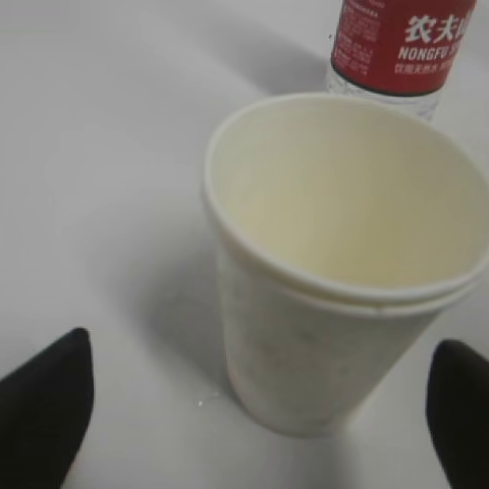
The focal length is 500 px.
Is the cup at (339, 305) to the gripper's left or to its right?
Looks like right.
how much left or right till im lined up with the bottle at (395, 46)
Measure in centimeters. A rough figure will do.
6 cm to the right or so.
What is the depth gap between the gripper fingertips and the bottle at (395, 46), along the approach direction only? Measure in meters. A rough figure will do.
0.16 m ahead.
